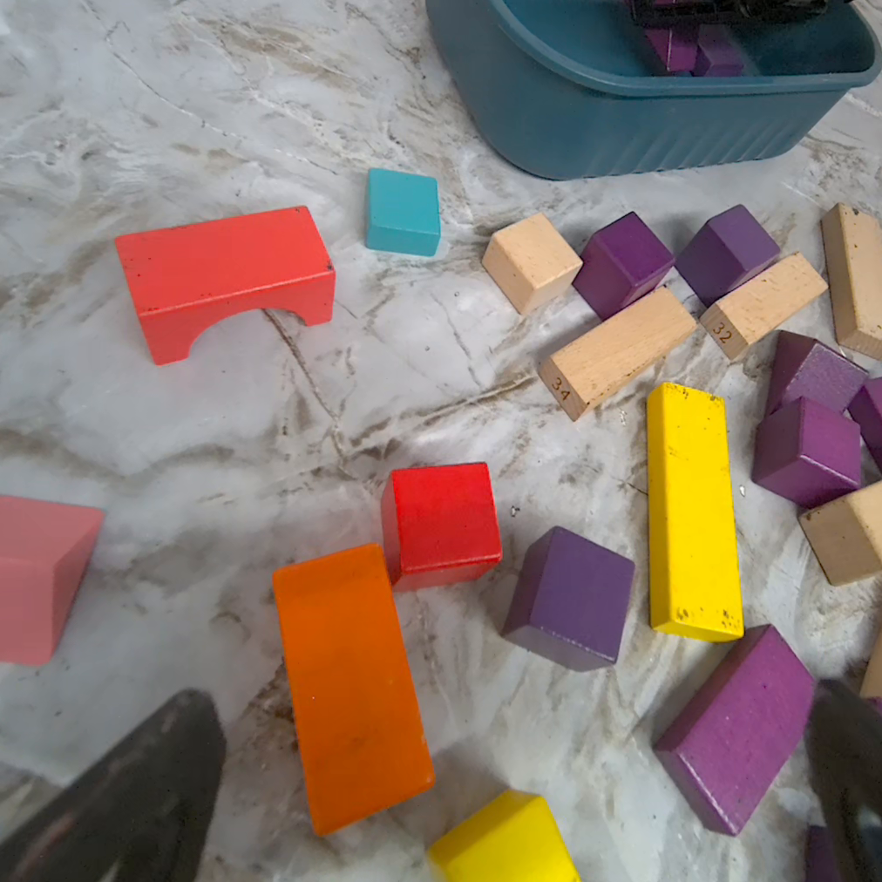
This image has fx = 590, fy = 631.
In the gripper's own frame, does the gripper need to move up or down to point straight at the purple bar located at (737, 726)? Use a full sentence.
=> In gripper coordinates, pointing straight at the purple bar located at (737, 726) requires the gripper to move down.
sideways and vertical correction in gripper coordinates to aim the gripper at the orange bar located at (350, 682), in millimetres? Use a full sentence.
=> In the tool frame, pointing the fingers straight at the orange bar located at (350, 682) calls for a shift of 42 millimetres left and 42 millimetres down.
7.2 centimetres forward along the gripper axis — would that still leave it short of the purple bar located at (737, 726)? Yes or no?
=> No.
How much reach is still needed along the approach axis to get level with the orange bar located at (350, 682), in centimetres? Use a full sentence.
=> The fingertips would draw even with the orange bar located at (350, 682) after a forward move of 3.6 centimetres.
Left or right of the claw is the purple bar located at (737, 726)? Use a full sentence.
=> From the hand's current position, the purple bar located at (737, 726) is to the right.
